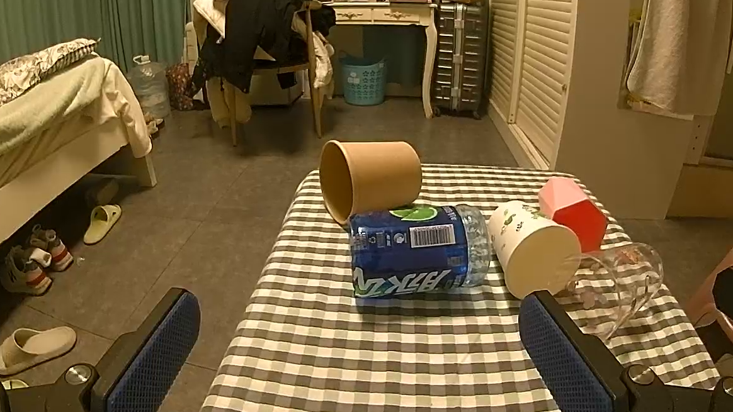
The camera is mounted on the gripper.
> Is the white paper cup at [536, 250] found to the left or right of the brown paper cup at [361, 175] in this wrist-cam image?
right
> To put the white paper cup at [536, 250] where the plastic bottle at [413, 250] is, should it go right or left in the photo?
left
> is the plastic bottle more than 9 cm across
no
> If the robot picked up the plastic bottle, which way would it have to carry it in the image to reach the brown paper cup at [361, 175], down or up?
up
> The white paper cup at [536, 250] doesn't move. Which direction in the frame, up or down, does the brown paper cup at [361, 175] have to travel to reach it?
down
